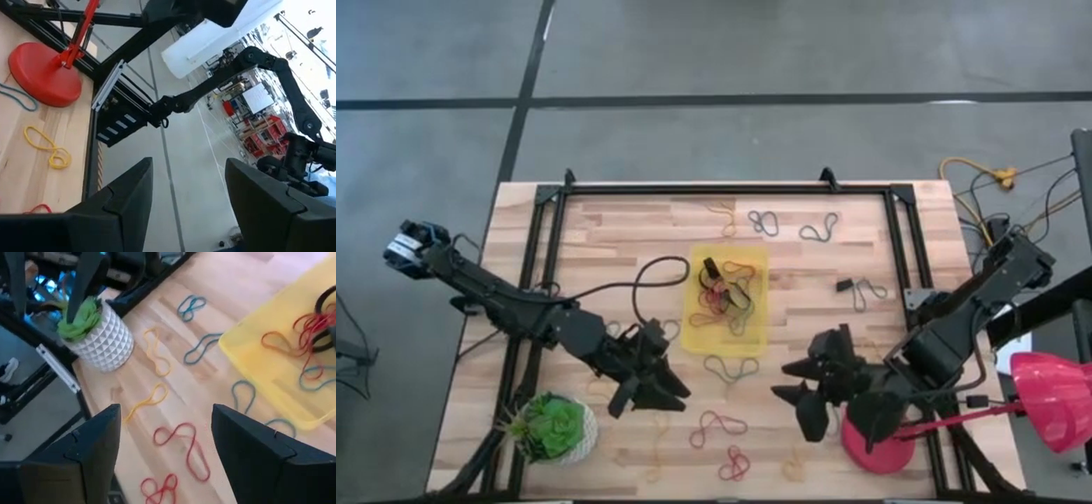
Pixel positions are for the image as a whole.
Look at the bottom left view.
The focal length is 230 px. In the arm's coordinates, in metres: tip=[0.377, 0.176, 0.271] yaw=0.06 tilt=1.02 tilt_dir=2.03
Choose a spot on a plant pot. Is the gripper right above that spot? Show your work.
Plant pot: pixel (102, 336)
Where the gripper would land: (263, 479)
Offset right in the picture ≈ -0.232 m
Offset up in the picture ≈ 0.279 m
Picture right, in the arm's axes = (cos(yaw), sin(yaw)) = (cos(0.06), sin(0.06)) = (0.998, 0.060)
Picture up, in the arm's axes = (-sin(yaw), cos(yaw)) = (-0.060, 0.998)
Move = offset right * picture right + offset up * picture up = -0.232 * (0.998, 0.060) + 0.279 * (-0.060, 0.998) = (-0.248, 0.265) m
Target = tip + move = (0.377, 0.176) + (-0.248, 0.265) = (0.129, 0.441) m
Distance to move = sqrt((-0.248)^2 + 0.265^2) = 0.363 m
Lined up (within 0.02 m)? 0.363 >= 0.02, so no
